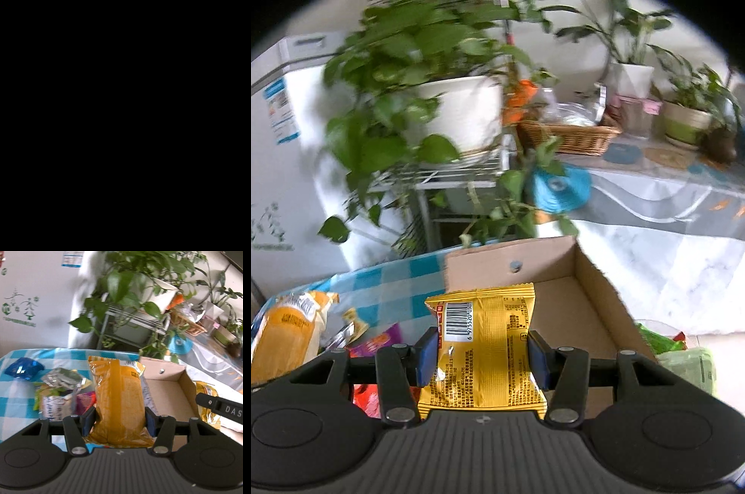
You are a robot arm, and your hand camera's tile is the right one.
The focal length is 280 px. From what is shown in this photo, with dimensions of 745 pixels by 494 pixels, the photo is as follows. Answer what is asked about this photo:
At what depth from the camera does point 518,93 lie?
45.1 cm

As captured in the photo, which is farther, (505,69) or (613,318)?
(505,69)

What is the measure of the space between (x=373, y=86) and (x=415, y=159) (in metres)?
0.121

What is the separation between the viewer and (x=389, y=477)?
3.3 cm

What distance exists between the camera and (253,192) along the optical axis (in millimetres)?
425

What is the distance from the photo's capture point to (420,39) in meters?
0.278

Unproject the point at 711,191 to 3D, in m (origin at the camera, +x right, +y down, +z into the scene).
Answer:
(0.384, -0.104, 0.397)

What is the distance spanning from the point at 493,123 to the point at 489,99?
0.147 ft

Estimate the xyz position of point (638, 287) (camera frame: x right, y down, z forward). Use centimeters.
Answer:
(30.3, 8.4, 55.4)

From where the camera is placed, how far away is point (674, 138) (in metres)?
0.575

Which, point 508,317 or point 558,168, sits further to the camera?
point 558,168

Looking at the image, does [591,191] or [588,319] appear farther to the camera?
[591,191]

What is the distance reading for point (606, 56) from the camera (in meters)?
0.576

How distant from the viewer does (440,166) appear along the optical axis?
0.434 metres

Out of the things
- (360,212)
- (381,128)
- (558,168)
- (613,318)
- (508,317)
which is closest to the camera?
(508,317)

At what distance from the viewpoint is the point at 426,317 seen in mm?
396

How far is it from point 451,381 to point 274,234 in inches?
23.86

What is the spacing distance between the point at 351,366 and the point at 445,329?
0.190ft

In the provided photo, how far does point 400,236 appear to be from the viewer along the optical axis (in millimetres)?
677

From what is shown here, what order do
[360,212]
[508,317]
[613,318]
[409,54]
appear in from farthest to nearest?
[360,212] → [613,318] → [409,54] → [508,317]

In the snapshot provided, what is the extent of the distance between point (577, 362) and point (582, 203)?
42.9 cm

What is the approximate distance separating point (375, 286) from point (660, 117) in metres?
0.767

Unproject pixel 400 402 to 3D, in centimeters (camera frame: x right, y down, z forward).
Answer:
(-2.3, 3.7, 5.7)
